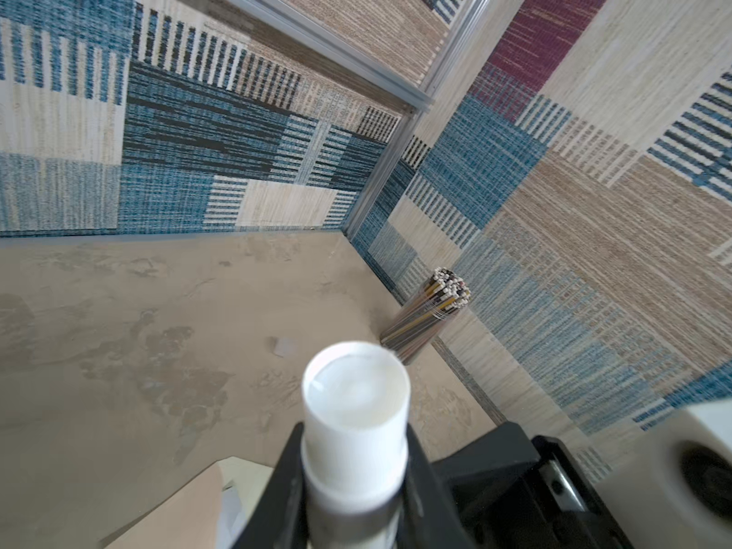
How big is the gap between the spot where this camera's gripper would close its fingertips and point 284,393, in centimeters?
39.2

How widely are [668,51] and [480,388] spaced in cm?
65.0

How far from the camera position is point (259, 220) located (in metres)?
0.688

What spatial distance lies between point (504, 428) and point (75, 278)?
526 millimetres

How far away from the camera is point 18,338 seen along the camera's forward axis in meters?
0.326

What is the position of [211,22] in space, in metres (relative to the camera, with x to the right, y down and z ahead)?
(-0.209, -0.319, 0.398)

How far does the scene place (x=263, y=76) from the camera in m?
0.491

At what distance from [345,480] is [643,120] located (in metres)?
0.684

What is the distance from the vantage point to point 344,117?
0.653 meters

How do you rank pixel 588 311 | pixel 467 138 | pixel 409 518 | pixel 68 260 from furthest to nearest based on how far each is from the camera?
pixel 467 138 > pixel 588 311 > pixel 68 260 > pixel 409 518

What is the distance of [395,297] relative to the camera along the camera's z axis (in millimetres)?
856

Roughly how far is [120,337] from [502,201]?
69.6cm

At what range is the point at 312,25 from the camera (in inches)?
16.74

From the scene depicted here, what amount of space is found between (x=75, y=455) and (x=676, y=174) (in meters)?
0.845

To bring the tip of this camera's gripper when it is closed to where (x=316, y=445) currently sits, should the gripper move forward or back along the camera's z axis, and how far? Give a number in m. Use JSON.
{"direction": "back", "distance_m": 0.033}

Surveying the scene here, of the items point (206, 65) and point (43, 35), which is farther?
point (206, 65)

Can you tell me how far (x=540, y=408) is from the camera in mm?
657

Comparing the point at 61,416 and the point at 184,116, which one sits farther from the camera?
the point at 184,116

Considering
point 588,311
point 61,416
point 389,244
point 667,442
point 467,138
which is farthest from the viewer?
point 389,244

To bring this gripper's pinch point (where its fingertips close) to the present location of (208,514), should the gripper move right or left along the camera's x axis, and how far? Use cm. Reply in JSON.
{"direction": "left", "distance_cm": 15.7}

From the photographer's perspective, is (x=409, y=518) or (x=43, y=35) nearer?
(x=409, y=518)

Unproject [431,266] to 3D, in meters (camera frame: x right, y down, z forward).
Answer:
(0.162, -0.019, 0.782)

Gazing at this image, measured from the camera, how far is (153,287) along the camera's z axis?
452mm

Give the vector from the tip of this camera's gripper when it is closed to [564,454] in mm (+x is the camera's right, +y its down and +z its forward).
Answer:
(105, 37, 67)

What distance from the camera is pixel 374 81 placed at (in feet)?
1.827

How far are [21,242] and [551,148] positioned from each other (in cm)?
85.8

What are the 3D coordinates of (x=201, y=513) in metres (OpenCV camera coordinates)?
(-0.168, 0.227, 0.313)
